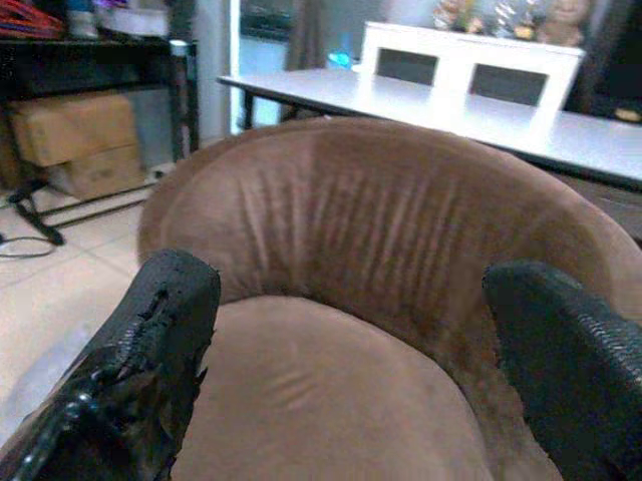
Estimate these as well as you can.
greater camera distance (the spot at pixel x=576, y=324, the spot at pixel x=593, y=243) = spot at pixel x=593, y=243
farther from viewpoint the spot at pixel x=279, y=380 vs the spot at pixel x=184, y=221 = spot at pixel x=184, y=221
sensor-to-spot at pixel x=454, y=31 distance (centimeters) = 158.0
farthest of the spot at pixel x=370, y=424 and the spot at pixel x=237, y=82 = spot at pixel x=237, y=82
